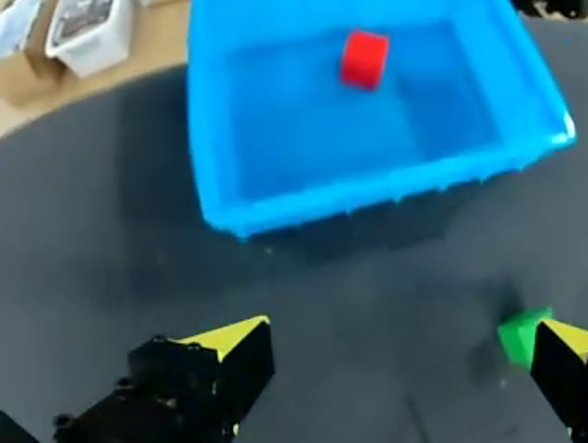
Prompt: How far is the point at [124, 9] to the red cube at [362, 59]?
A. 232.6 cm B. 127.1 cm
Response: B

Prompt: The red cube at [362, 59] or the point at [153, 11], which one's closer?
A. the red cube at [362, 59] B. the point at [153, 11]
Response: A

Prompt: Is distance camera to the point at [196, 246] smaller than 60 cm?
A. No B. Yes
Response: B

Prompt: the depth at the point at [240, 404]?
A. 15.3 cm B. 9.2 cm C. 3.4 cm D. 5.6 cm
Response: B

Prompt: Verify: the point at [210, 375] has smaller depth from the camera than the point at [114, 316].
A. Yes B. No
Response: A

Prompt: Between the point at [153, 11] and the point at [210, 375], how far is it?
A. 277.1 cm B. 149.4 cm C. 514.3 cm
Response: B

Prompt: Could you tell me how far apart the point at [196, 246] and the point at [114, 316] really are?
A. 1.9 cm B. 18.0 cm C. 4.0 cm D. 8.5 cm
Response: D

